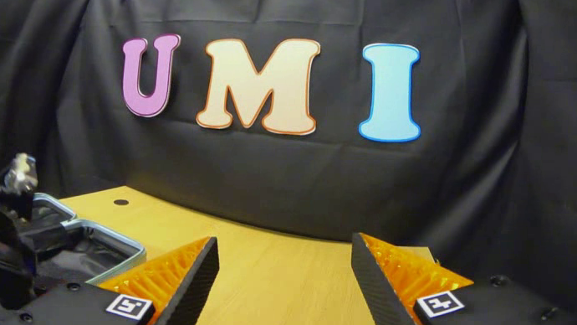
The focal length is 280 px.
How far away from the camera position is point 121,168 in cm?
86.2

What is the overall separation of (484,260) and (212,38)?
1.23 meters

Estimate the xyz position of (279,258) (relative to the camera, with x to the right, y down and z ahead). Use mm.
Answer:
(-22, 280, 647)

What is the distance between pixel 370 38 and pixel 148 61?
0.73 metres

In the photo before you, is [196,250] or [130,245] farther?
[130,245]

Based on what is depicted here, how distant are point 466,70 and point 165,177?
1.02 meters

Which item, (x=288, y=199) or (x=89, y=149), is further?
(x=89, y=149)

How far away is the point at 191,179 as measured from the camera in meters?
0.81

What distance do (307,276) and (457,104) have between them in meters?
0.65

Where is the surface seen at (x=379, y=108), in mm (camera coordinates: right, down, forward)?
(247, -159, 678)

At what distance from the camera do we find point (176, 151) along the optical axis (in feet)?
2.63

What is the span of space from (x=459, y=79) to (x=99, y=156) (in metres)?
1.30

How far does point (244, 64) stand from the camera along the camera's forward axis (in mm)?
719

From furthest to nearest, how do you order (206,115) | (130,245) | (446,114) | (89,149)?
(89,149) → (206,115) → (446,114) → (130,245)

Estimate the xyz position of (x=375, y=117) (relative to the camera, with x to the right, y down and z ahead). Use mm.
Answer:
(235, -132, 684)

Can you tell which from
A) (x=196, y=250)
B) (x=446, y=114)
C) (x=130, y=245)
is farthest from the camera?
(x=446, y=114)

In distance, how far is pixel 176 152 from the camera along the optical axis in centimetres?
80.3

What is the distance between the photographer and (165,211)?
2.627 feet

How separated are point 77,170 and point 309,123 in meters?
0.94

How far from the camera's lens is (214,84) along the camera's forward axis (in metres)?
0.74

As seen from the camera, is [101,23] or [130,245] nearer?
[130,245]

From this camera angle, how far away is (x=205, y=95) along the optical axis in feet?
2.47

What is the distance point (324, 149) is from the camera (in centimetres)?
72.3
